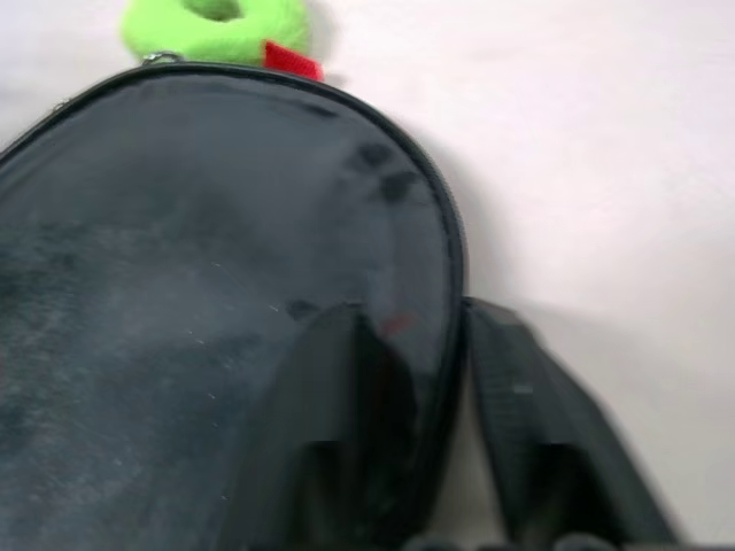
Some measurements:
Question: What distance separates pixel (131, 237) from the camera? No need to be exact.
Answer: 128 mm.

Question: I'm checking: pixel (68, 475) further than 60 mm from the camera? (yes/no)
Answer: Yes.

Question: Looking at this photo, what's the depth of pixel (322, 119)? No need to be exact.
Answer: 133 mm.

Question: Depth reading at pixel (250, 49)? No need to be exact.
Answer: 173 mm.

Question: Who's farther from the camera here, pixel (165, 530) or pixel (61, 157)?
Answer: Pixel (61, 157).

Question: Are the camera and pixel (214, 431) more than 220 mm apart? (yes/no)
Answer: No.

